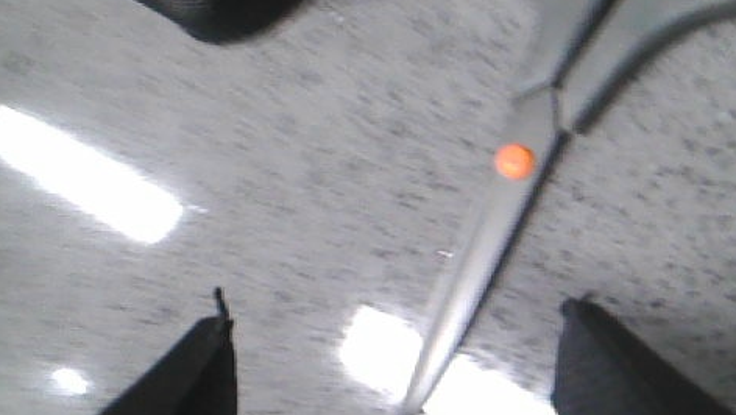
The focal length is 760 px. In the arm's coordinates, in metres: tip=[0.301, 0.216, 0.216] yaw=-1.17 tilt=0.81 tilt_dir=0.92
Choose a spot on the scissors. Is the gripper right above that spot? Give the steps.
Scissors: pixel (615, 10)
Spot straight below the gripper: (574, 381)
Offset right in the image ≈ 0.025 m
Offset up in the image ≈ 0.094 m
Image right, in the arm's axes = (cos(yaw), sin(yaw)) = (cos(-1.17), sin(-1.17)) = (0.390, -0.921)
Image up, in the arm's axes = (-sin(yaw), cos(yaw)) = (0.921, 0.390)
Move = offset right · image right + offset up · image up = 0.025 · (0.390, -0.921) + 0.094 · (0.921, 0.390) = (0.096, 0.014) m
Target = tip + move = (0.301, 0.216) + (0.096, 0.014) = (0.397, 0.230) m
Length of the move = √(0.096² + 0.014²) = 0.097 m
Lined up (within 0.02 m)? 0.097 ≥ 0.02, so no
